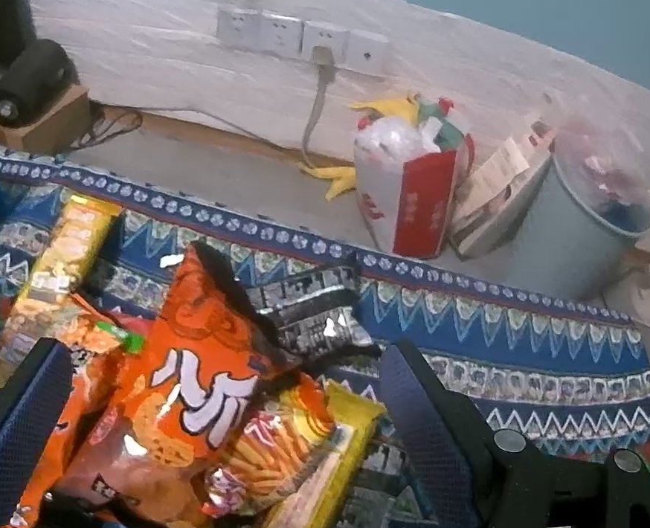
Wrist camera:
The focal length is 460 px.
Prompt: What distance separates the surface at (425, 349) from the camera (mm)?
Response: 351 mm.

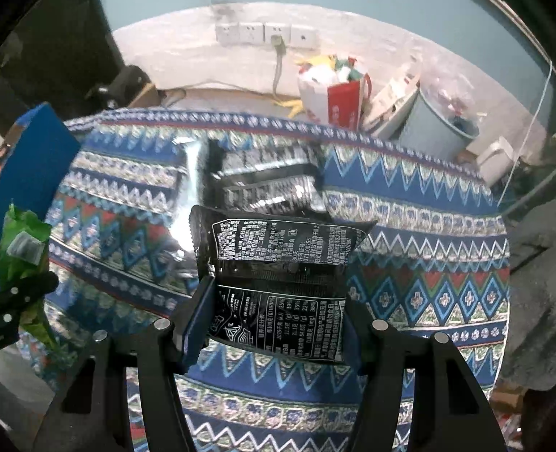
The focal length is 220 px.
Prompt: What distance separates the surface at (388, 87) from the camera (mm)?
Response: 553 mm.

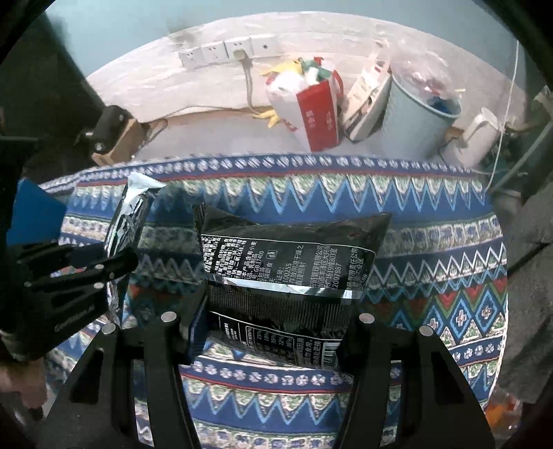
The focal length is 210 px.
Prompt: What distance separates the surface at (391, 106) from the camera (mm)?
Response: 483 mm.

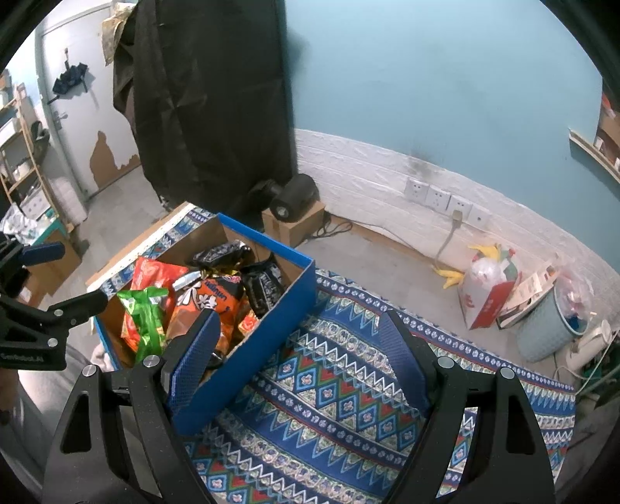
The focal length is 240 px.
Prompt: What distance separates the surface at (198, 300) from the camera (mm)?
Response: 283 mm.

